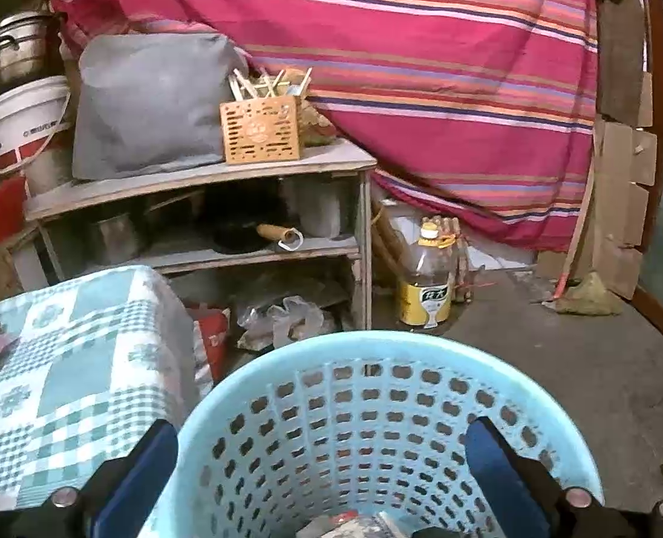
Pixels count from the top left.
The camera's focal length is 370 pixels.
Of the two, pixel column 120, row 414 and pixel column 461, row 248, which one is farther back? Answer in JSON.
Answer:
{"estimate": "pixel column 461, row 248"}
Which one is deeper in the image, pixel column 82, row 84 or pixel column 503, row 62? Answer in JSON.
Answer:
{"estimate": "pixel column 503, row 62"}
In this picture, how far from the camera is pixel column 181, row 222 (centimetres)? No need to be exact. Answer in JSON.
Answer:
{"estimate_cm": 98}
Now find how far pixel column 627, row 187 is from pixel column 181, row 222. I need it in centimetres. No need to be exact. Answer in JSON.
Answer:
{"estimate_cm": 161}
Could you estimate how far pixel column 241, row 326 is from the camera (centimetres)? No need to be exact. Answer in JSON.
Answer:
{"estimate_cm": 99}
